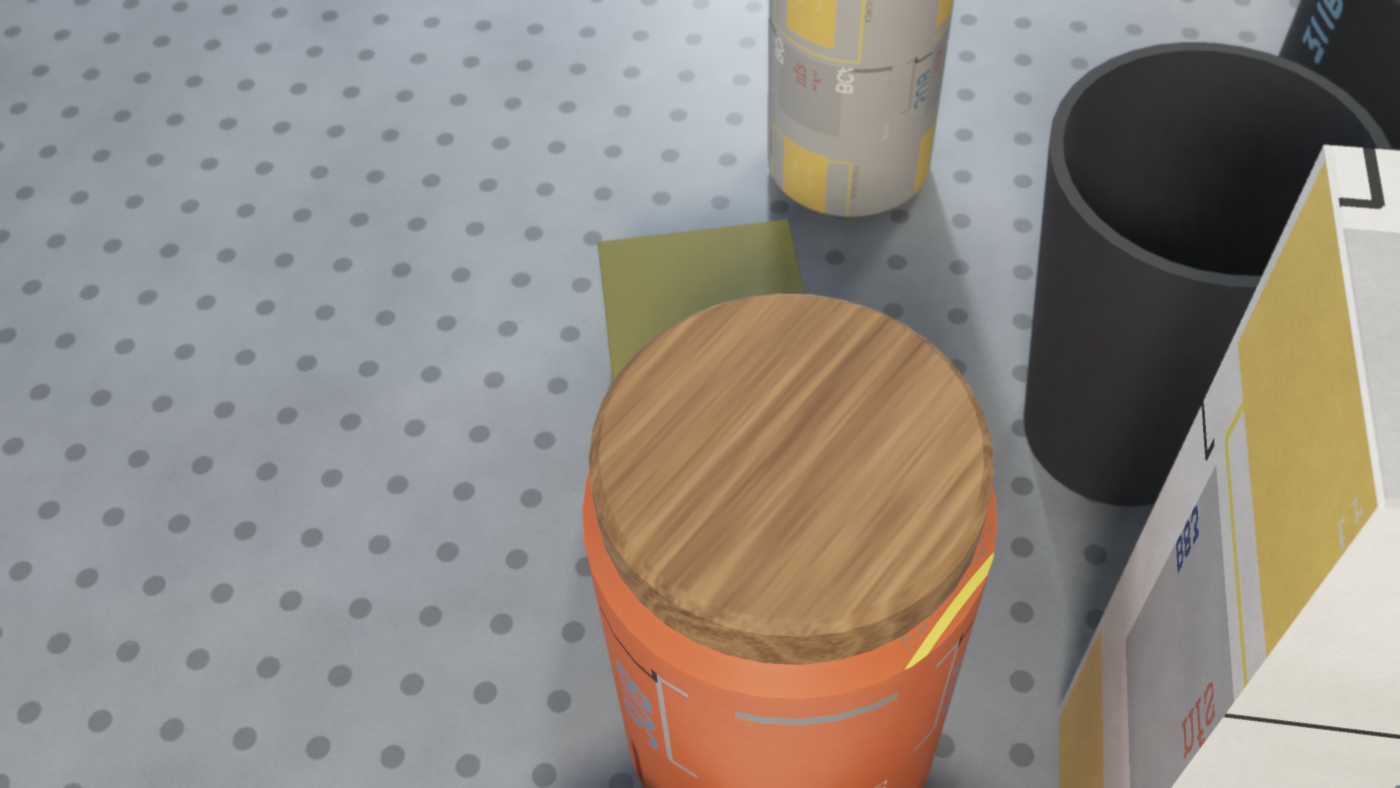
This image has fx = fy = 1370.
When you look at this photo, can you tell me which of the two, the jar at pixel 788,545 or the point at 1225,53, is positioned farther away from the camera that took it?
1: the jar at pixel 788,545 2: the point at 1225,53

2

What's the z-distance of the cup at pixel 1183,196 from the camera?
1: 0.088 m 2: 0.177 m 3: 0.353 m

3

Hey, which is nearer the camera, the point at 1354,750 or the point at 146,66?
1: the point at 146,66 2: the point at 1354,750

2

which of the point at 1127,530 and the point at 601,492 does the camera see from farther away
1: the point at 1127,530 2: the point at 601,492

1

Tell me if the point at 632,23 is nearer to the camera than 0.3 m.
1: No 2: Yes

1

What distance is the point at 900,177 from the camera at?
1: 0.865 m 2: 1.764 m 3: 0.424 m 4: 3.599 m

3

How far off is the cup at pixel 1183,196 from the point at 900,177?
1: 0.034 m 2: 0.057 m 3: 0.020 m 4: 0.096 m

4

